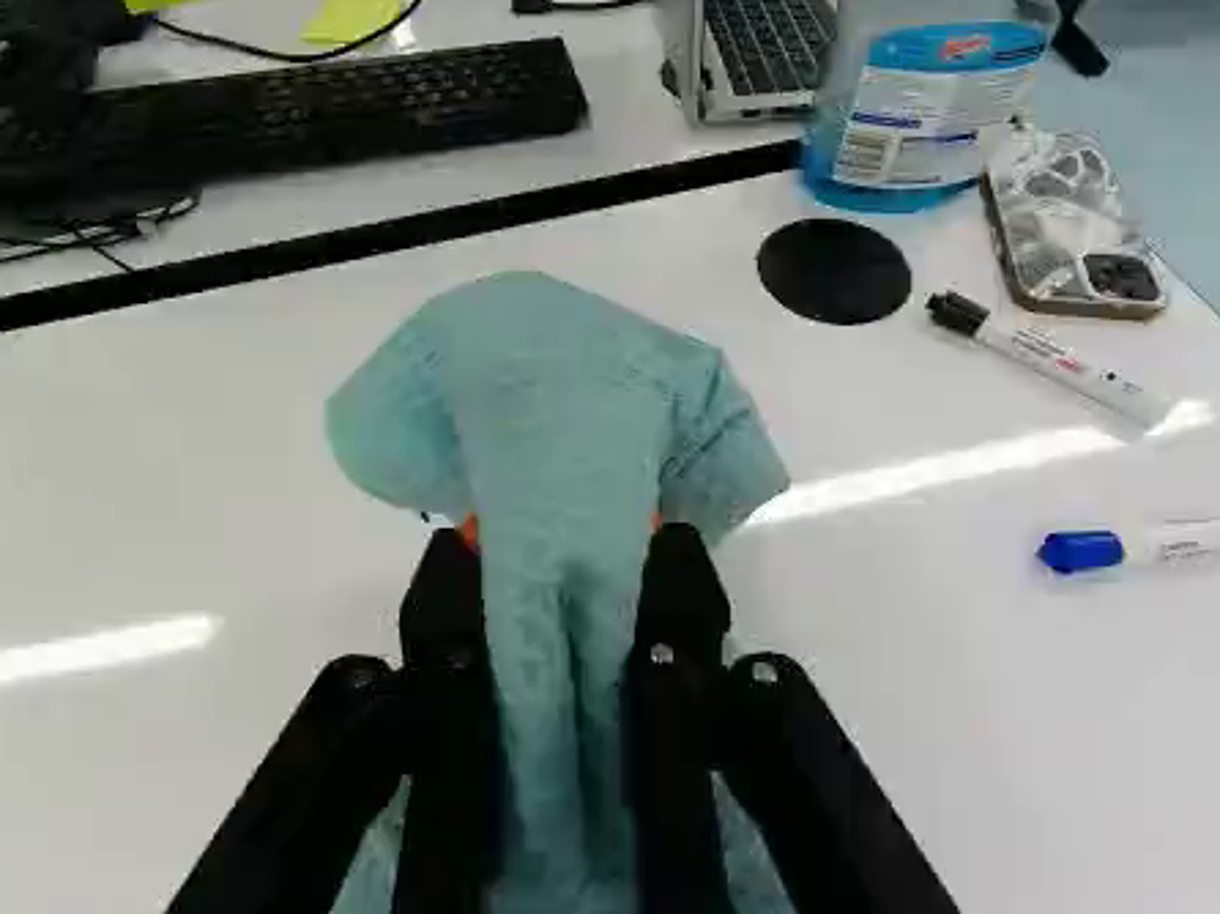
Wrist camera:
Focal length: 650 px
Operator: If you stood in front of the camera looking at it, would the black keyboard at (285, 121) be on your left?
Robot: no
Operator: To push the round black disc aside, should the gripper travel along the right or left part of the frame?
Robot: right
